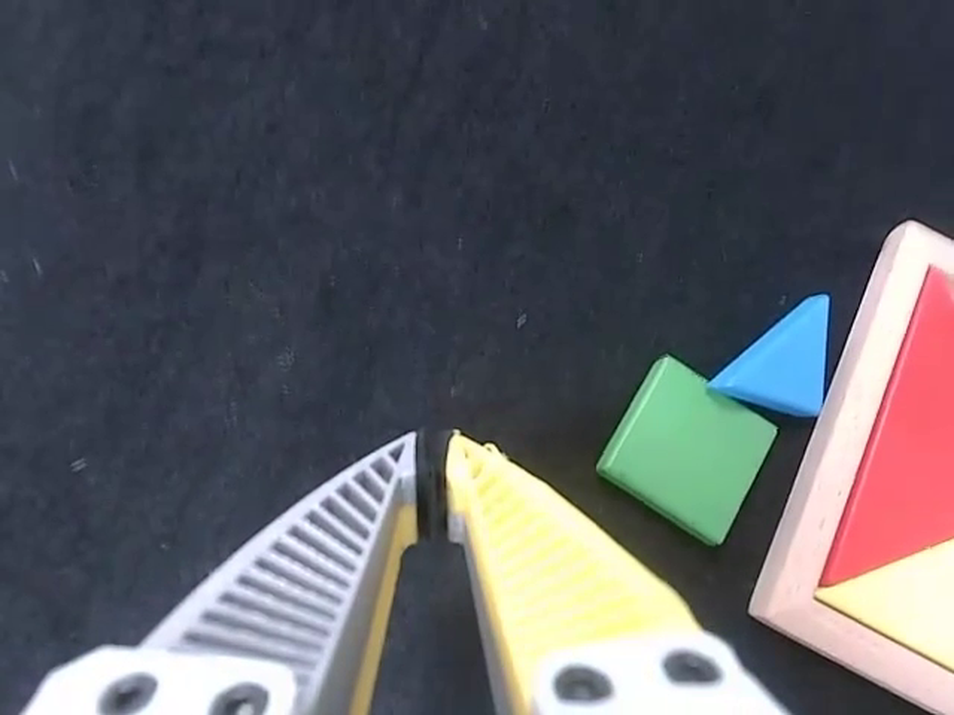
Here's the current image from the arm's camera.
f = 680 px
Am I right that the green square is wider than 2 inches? No.
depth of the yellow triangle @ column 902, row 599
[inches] Approximately 6.8 inches.
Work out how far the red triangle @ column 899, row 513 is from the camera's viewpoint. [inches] Approximately 6.8 inches.
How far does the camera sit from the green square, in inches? Approximately 6.7 inches.
